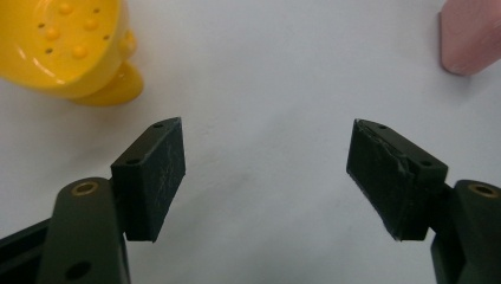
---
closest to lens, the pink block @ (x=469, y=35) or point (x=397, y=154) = Point (x=397, y=154)
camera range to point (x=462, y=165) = 175 mm
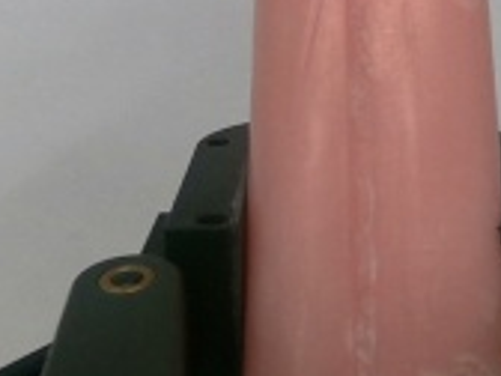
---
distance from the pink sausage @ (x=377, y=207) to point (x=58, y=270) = 129 mm
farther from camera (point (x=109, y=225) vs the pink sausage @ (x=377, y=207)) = Point (x=109, y=225)
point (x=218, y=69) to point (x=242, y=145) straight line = 104 mm
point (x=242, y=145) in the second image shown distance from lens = 108 mm
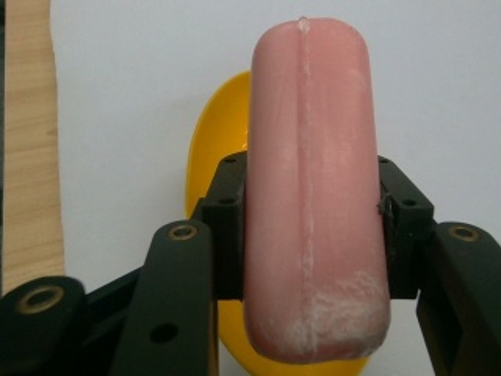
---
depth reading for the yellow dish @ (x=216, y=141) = 144 mm
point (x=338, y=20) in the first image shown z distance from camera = 214 mm
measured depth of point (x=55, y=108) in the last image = 204 mm
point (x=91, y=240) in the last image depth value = 177 mm
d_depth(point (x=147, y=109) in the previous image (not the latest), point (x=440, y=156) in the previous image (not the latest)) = 123 mm
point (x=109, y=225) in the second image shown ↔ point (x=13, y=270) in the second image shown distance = 28 mm
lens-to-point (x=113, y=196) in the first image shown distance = 71 mm
